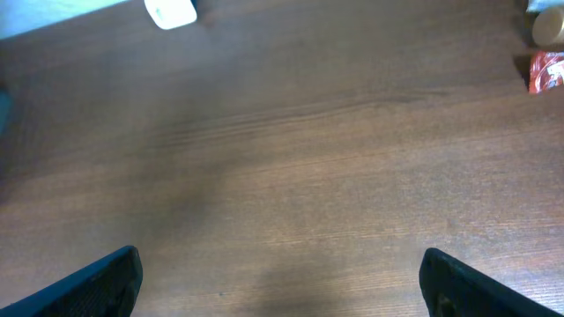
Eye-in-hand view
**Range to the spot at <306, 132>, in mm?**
435 mm.

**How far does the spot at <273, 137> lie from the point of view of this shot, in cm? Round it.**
44 cm.

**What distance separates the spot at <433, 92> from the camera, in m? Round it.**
0.41 m.

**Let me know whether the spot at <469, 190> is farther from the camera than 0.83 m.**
No.

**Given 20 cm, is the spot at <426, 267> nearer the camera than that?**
Yes.

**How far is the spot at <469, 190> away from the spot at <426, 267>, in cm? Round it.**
32 cm.

